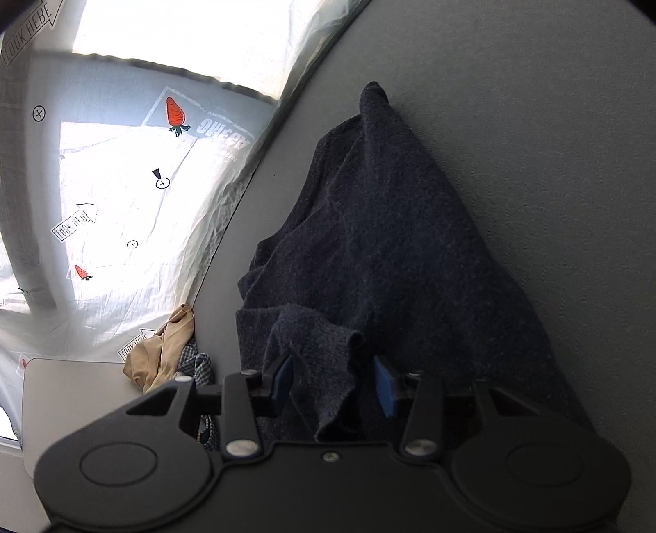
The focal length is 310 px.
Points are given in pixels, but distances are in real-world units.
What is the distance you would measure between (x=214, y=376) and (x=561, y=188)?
1.978 ft

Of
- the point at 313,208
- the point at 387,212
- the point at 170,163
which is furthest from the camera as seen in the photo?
the point at 170,163

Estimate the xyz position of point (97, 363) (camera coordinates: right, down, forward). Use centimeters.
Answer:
(-71.7, 23.6, 69.7)

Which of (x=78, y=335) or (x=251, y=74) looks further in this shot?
(x=78, y=335)

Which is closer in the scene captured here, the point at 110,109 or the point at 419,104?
the point at 419,104

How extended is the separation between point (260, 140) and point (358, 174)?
1.025 feet

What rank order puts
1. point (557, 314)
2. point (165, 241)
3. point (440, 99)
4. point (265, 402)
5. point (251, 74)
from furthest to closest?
1. point (165, 241)
2. point (251, 74)
3. point (440, 99)
4. point (557, 314)
5. point (265, 402)

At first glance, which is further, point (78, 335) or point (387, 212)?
point (78, 335)

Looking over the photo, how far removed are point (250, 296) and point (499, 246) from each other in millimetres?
211

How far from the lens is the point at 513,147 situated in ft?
0.46

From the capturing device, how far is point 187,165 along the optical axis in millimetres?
456

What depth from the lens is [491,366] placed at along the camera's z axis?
10.0 centimetres

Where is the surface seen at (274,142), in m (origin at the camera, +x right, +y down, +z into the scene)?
(-0.093, -0.217, 0.427)

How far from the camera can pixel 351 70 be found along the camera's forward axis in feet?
0.93

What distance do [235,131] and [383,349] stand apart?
43.7 cm

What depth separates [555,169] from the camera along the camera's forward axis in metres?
0.12

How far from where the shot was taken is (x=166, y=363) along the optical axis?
2.069 feet

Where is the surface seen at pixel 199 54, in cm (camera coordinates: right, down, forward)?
(-18.2, -30.8, 29.4)

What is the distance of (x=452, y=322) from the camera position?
120 millimetres

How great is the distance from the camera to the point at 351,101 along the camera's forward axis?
27.6cm

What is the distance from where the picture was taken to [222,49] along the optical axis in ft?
0.98

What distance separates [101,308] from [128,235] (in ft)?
1.10

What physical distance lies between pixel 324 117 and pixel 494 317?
30.5cm
